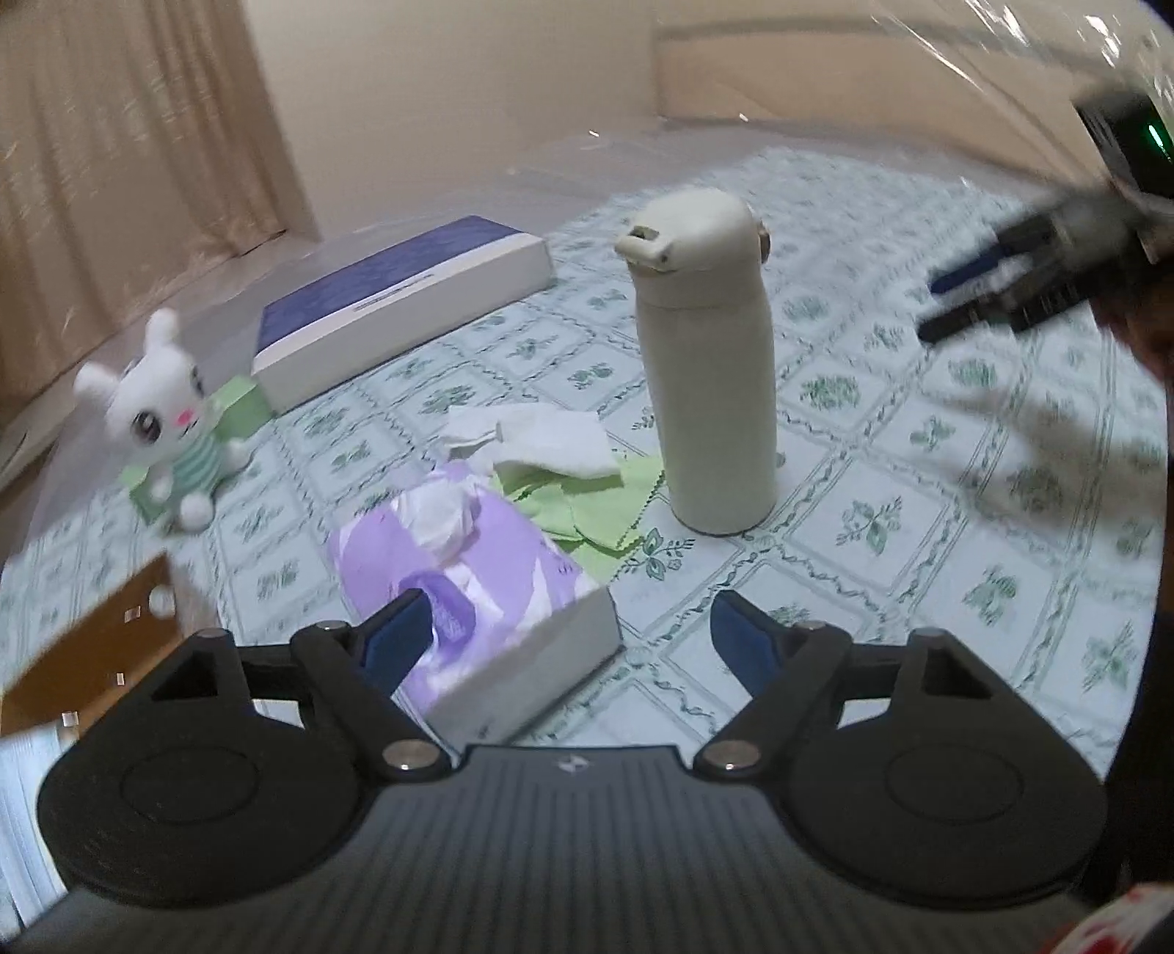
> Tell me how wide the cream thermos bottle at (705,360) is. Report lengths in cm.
Just about 6 cm.
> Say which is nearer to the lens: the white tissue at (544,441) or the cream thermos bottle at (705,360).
The cream thermos bottle is the nearer one.
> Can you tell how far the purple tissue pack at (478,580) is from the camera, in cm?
Roughly 23 cm.
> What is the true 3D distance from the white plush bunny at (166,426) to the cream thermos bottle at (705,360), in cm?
~43 cm
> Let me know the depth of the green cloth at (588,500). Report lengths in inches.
It's roughly 13 in from the lens.
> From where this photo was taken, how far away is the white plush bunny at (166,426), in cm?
Somewhere near 37 cm.
